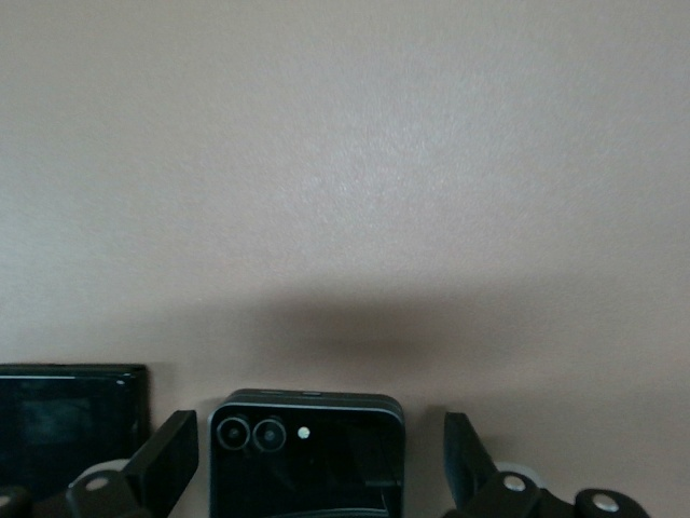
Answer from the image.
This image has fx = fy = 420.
### If I drag the long black phone at (70, 425) straight away from the small black folded phone at (307, 453), which way does it move in the image, left or right?
Options: right | left
left

### If a sheet were pulled sideways across the picture so it covered the long black phone at (70, 425) before the small black folded phone at (307, 453), which side would it come from, left or right?
Options: left | right
left

